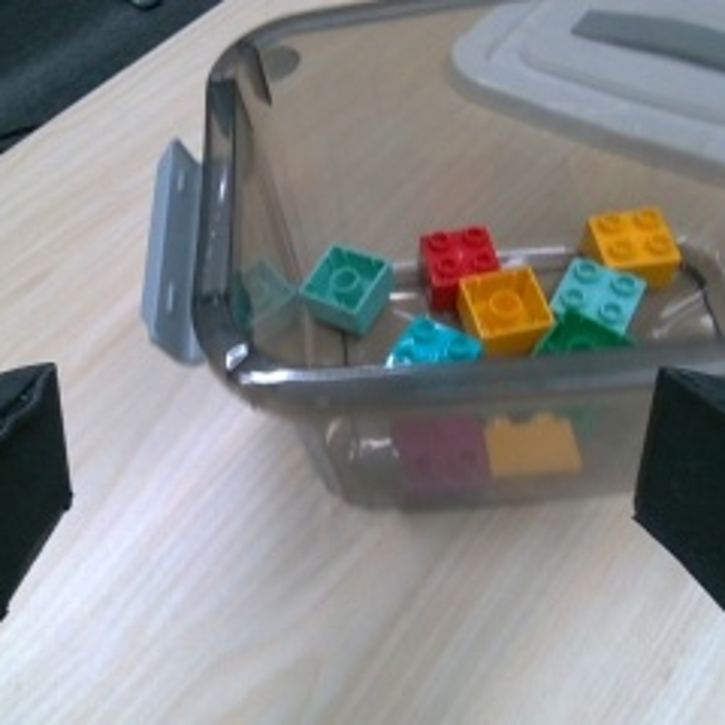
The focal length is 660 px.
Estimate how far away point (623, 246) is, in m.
0.293
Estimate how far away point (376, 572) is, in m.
0.256
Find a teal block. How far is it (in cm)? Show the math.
Position in the image: (348, 285)
Edge pixels: (329, 324), (364, 253)
Size in pixels = √((364 - 329)² + (324 - 253)²) = 79 px
Physical size ≈ 3.7 cm
Depth = focal length × physical size / size in pixels = 660 × 3.7 / 79 = 30.9 cm
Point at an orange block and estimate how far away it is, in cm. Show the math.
Position in the image: (629, 243)
Edge pixels: (594, 218), (680, 261)
Size in pixels = √((680 - 594)² + (261 - 218)²) = 96 px
Physical size ≈ 4.1 cm
Depth = focal length × physical size / size in pixels = 660 × 4.1 / 96 = 28.2 cm
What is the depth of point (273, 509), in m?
0.275
